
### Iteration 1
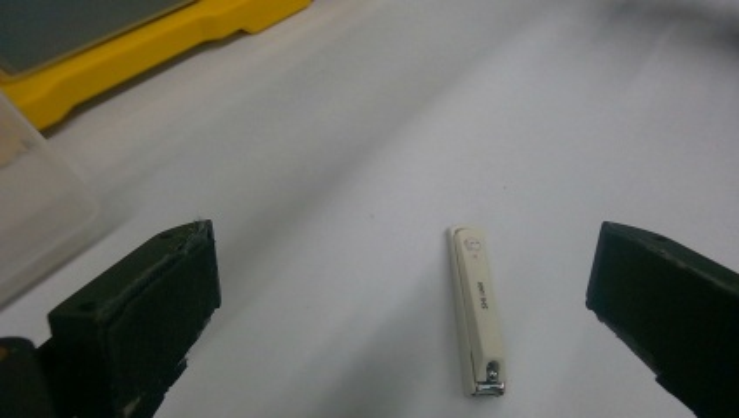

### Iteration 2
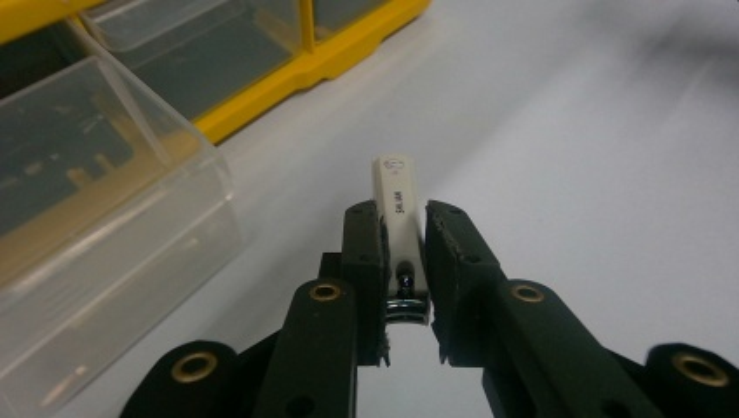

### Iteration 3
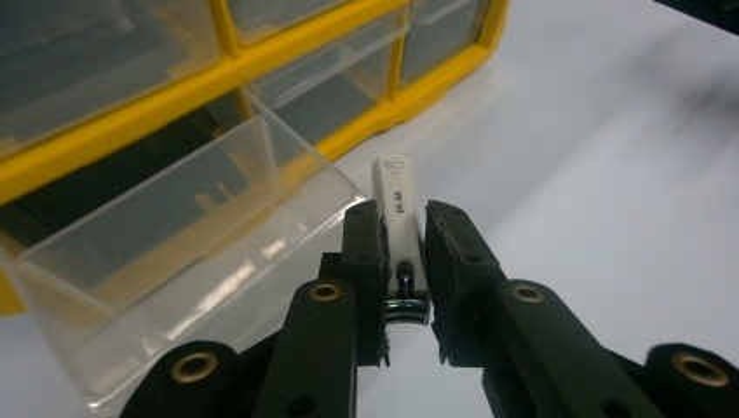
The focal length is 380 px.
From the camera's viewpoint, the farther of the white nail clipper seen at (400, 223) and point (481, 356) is the white nail clipper seen at (400, 223).
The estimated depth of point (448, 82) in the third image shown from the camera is 339 millimetres.
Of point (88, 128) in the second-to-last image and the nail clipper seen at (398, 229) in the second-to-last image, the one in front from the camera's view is the nail clipper seen at (398, 229) in the second-to-last image.
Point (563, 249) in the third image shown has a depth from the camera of 274 millimetres.
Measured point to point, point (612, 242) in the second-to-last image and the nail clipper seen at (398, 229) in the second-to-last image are 197 millimetres apart.
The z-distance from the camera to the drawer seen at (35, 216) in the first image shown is 160 millimetres.
